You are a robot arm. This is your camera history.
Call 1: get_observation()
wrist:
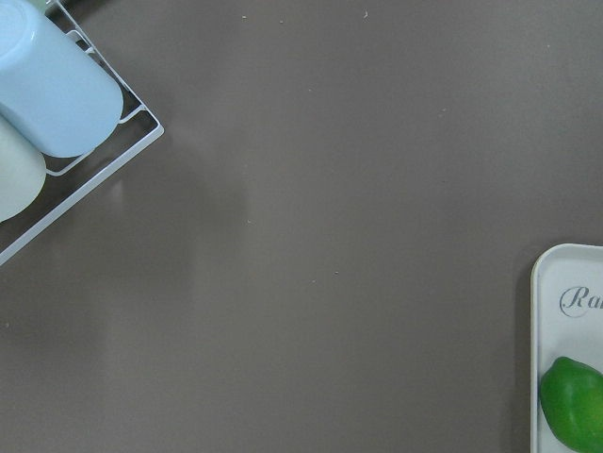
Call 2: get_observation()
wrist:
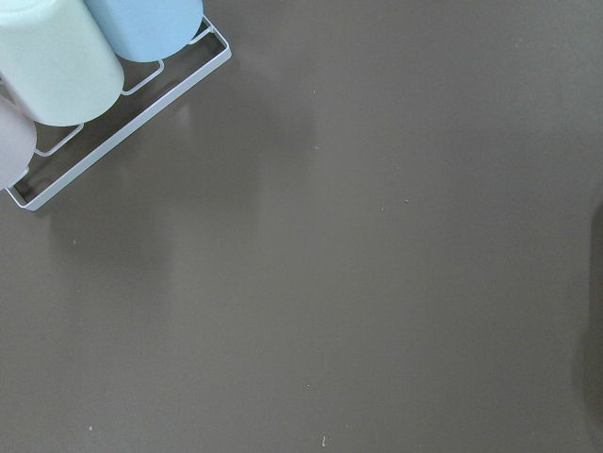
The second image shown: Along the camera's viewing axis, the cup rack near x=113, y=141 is 0.383 metres out.
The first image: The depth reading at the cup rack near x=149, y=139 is 0.397 metres.
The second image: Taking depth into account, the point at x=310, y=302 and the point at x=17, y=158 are 0.241 metres apart.
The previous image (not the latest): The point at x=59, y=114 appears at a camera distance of 0.284 metres.
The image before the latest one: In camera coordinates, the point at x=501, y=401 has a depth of 0.369 metres.
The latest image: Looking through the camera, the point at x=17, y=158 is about 0.306 metres away.
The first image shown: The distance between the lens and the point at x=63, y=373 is 0.368 metres.
